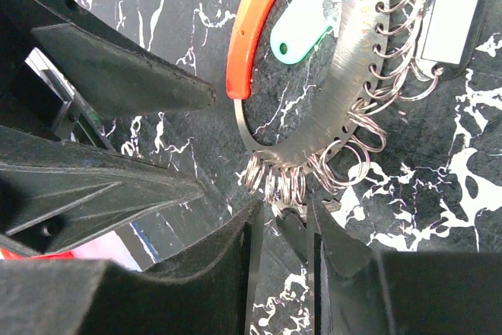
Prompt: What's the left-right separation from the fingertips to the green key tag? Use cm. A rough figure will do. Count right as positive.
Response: 1

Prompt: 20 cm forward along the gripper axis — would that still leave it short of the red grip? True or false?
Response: false

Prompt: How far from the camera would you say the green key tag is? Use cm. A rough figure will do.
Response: 16

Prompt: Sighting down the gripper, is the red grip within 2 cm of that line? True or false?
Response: false

